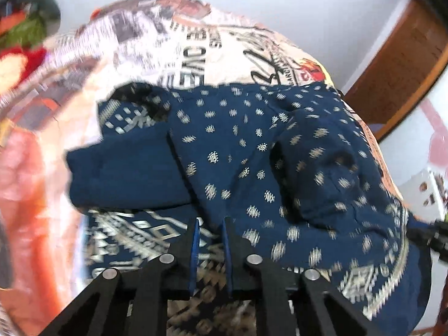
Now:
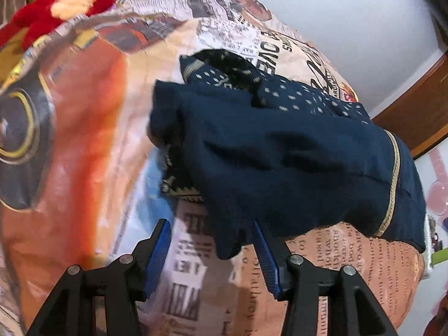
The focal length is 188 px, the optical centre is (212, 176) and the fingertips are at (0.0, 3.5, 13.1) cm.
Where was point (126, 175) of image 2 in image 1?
[65, 249]
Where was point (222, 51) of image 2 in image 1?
[131, 84]
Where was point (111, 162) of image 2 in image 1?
[51, 239]
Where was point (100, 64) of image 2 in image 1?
[19, 154]
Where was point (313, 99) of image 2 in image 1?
[244, 103]
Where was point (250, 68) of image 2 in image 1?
[159, 94]
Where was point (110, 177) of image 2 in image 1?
[54, 253]
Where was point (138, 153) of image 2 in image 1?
[70, 226]
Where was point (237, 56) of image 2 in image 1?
[144, 85]
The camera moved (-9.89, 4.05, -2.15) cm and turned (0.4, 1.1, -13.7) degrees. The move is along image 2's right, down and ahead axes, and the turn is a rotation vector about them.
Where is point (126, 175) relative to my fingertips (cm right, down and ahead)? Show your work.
In image 1: (65, 249)
Lens distortion: too large to triangulate
Depth ≈ 16.8 cm
Right of the camera ≈ -8.3 cm
Down from the camera ≈ -0.1 cm
From the fingertips = (right, down, depth) − fingertips = (-8.3, -0.1, 16.8) − (0.0, 3.5, 13.1) = (-8.3, -3.6, 3.7) cm
Would closing now pinch that exact spot? no
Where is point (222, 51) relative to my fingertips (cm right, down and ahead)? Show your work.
In image 1: (131, 84)
Lens distortion: too large to triangulate
Depth ≈ 25.0 cm
Right of the camera ≈ 1.7 cm
Down from the camera ≈ -19.9 cm
From the fingertips = (right, down, depth) − fingertips = (1.7, -19.9, 25.0) − (0.0, 3.5, 13.1) = (1.7, -23.4, 11.9) cm
Would closing now pinch that exact spot? no
